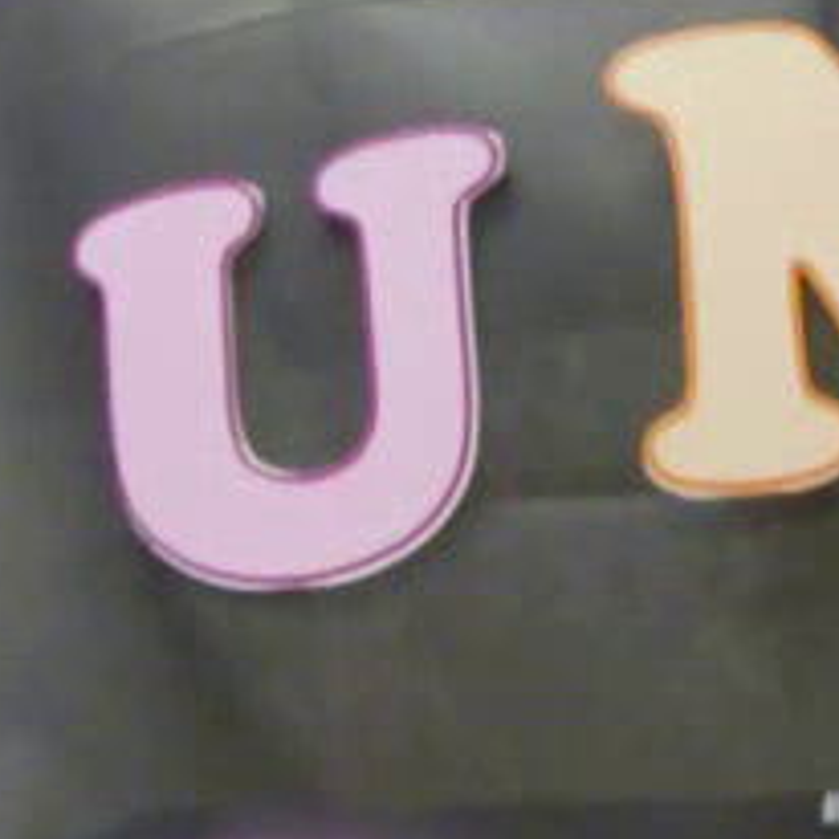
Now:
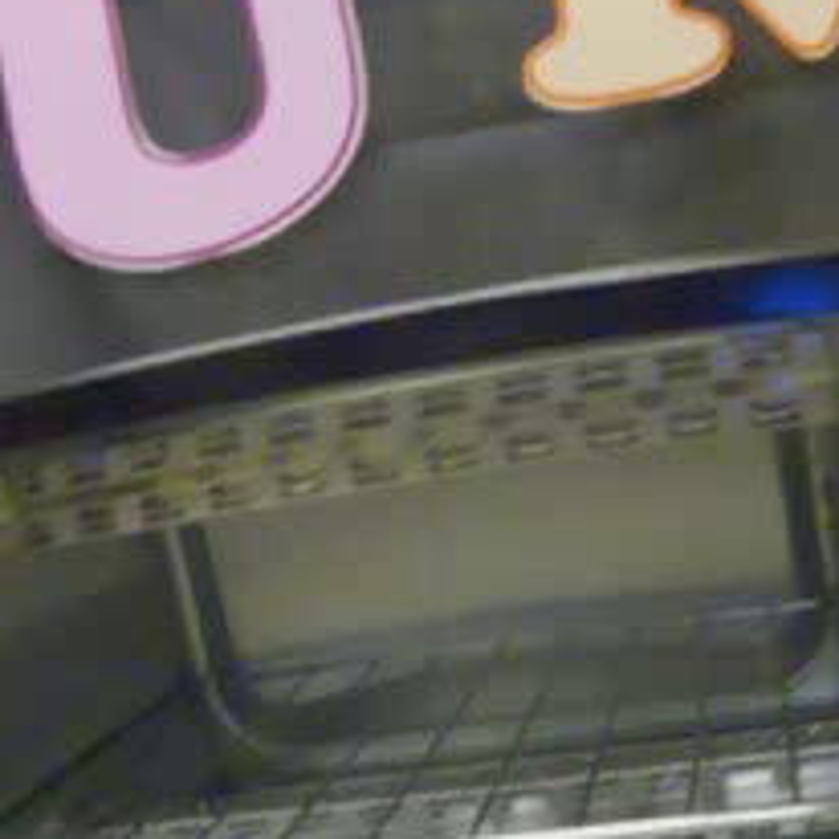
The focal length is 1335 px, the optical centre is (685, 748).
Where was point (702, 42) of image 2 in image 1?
[831, 435]
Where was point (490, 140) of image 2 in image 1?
[600, 510]
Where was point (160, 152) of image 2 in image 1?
[260, 463]
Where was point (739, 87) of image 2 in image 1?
out of view
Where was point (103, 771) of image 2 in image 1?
out of view
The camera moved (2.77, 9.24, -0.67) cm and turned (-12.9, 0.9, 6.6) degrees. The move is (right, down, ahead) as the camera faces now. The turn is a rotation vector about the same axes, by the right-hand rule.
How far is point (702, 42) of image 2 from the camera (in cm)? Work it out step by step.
Match in image 1: (831, 435)
Lens distortion: too large to triangulate
Depth: about 63.5 cm
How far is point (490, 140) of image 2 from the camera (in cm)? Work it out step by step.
Match in image 1: (600, 510)
Lens distortion: too large to triangulate
Depth: about 67.1 cm
